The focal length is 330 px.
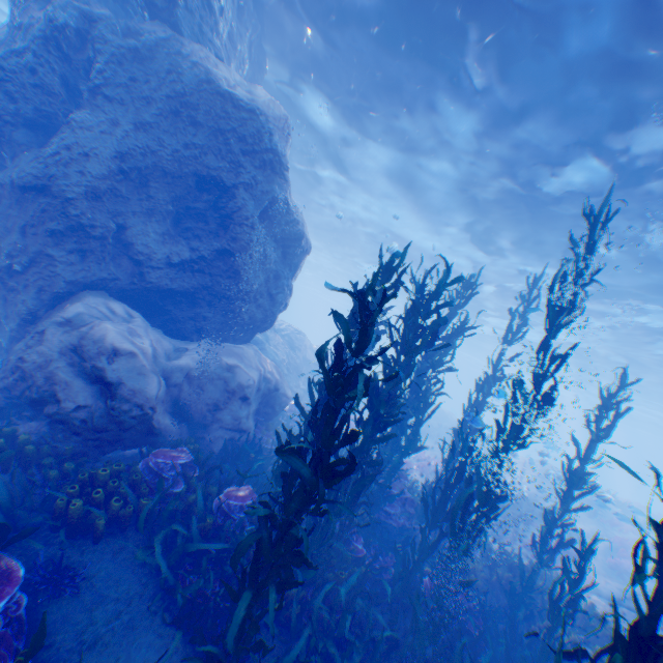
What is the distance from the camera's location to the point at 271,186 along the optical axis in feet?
29.9

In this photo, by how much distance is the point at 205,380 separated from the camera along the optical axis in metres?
8.38

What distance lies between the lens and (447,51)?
8.62m

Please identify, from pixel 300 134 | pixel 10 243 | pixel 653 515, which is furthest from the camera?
pixel 653 515

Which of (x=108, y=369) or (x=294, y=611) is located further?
(x=108, y=369)

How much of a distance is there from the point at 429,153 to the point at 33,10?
11781mm

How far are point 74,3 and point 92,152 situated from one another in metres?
3.34

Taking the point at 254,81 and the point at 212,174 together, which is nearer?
the point at 212,174

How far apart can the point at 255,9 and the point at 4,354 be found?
40.8 ft

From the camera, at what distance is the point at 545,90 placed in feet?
27.7

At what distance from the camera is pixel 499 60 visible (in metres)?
8.25

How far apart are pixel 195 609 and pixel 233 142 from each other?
9.70 meters

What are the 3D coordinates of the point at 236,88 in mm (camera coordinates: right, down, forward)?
(-2366, -6063, 8273)

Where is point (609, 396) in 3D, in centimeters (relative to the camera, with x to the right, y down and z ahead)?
(643, 150, 766)

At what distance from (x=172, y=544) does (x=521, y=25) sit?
12728mm

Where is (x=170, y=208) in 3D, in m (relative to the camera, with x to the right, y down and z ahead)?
(-4.28, -3.26, 8.81)

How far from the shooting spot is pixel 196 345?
930cm

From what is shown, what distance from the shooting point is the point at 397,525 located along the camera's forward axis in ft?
31.1

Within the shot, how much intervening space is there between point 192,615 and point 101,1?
1362 cm

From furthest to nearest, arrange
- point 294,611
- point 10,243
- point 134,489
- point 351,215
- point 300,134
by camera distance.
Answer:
1. point 351,215
2. point 300,134
3. point 10,243
4. point 134,489
5. point 294,611

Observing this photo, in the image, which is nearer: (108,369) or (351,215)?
(108,369)

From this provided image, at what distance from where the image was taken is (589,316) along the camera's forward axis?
67.9 ft

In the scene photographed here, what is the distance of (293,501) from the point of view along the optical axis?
3.85 metres
